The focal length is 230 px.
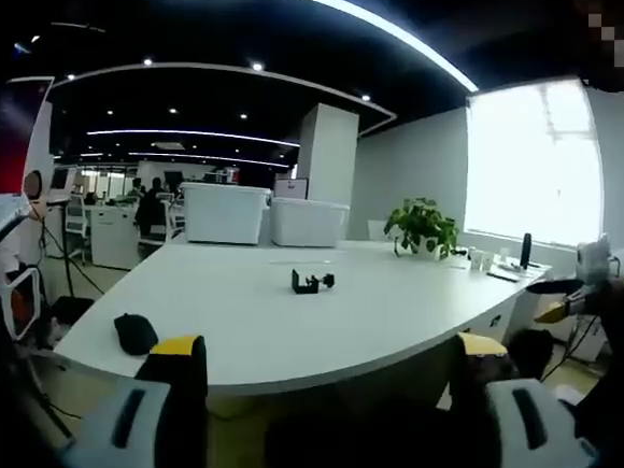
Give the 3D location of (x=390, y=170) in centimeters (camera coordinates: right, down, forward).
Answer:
(138.4, -113.6, 377.8)

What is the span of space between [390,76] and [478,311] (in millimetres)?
3231

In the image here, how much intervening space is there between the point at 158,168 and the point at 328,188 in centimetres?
476.0

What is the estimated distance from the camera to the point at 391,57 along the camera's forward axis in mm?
2058

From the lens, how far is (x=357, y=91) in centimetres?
300.0

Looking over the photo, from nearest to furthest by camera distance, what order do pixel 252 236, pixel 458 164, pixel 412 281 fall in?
pixel 412 281 → pixel 252 236 → pixel 458 164

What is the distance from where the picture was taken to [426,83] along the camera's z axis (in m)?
2.402

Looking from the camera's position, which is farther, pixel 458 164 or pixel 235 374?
pixel 458 164

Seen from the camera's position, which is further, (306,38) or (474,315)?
(306,38)

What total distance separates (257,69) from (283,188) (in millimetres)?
1743

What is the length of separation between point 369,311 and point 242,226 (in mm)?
766

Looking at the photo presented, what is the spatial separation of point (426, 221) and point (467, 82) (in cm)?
204.2

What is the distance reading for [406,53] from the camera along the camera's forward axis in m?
1.902

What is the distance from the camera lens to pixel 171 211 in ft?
7.324

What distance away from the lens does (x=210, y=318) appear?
354mm

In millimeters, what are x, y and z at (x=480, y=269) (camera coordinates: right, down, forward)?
(849, 188, 911)

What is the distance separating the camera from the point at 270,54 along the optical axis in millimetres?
2249

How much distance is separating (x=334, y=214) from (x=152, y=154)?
5.927 meters

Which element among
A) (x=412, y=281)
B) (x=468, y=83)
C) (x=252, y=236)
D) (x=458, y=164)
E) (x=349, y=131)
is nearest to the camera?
(x=412, y=281)

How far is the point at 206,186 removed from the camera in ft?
3.034

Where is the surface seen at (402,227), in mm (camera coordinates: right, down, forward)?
(475, -33, 1123)

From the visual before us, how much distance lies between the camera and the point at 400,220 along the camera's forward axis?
113.9cm

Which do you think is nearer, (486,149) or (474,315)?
(474,315)
